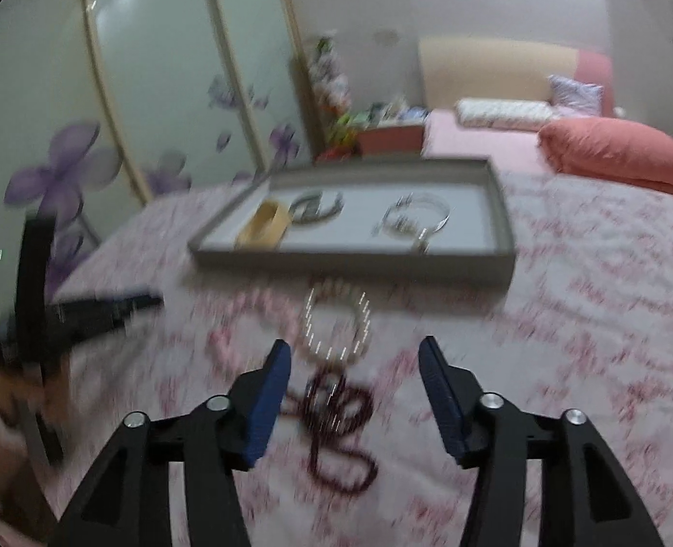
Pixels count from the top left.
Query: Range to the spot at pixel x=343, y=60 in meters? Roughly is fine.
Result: 1.8 meters
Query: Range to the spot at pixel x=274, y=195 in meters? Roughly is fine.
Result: 0.4 meters
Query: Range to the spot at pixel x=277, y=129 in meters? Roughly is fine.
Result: 1.7 meters
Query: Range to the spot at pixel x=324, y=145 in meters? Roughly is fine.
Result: 2.3 meters
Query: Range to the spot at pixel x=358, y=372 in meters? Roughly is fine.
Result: 0.2 meters
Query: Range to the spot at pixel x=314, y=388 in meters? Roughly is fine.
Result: 0.2 meters
